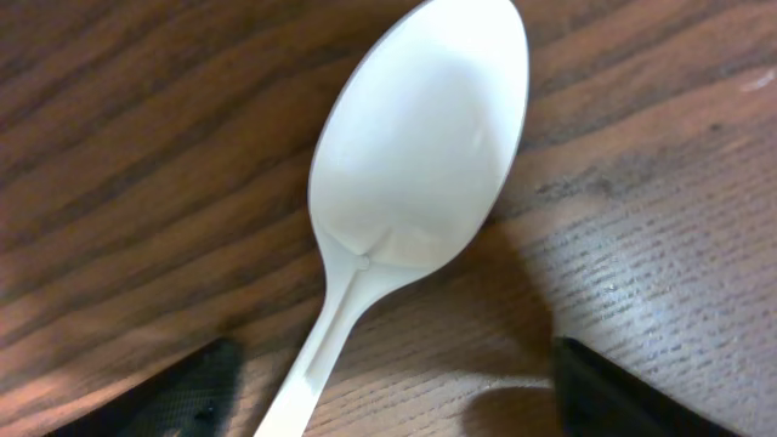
Tell me if the tool tip is pointed at the spoon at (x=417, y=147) with no more than 0.03 m of miss.
[1] Yes
[2] No
Answer:
2
How far forward must the end effector still travel before its fingertips come level with the spoon (meters)?
Answer:
0.007 m
